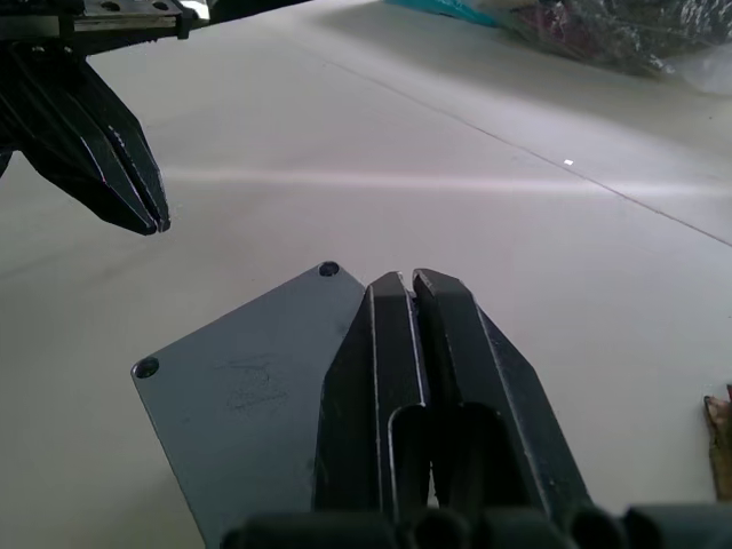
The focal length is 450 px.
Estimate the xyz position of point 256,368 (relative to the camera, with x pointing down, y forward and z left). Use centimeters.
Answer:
(2.8, 12.6, 3.1)

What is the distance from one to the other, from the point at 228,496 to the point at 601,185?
10.65 inches

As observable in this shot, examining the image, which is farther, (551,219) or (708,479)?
(551,219)

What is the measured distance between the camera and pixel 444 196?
11.15 inches

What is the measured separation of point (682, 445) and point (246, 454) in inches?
5.80

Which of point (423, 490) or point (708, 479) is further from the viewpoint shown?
point (708, 479)

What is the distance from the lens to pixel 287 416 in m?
0.114

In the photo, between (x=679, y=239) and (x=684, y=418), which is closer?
(x=684, y=418)

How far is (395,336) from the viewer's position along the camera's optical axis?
0.069 metres

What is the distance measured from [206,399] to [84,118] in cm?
10.7

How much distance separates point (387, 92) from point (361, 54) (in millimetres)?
111

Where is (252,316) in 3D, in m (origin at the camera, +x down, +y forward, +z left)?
(0.014, 0.140, 0.036)

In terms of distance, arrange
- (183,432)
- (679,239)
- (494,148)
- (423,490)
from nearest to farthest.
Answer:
(423,490)
(183,432)
(679,239)
(494,148)

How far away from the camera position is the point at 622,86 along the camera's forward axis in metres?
0.361

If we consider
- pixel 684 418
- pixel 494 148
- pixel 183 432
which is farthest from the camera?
pixel 494 148

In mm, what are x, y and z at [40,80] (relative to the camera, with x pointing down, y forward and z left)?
(-64, 148, 109)

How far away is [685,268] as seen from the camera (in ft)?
0.715

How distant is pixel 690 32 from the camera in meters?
0.332

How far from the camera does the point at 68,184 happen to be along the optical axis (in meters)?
0.151

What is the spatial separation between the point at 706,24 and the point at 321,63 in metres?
0.334

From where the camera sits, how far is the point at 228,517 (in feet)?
0.319

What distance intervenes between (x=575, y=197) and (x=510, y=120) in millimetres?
106

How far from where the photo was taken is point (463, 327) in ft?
0.226
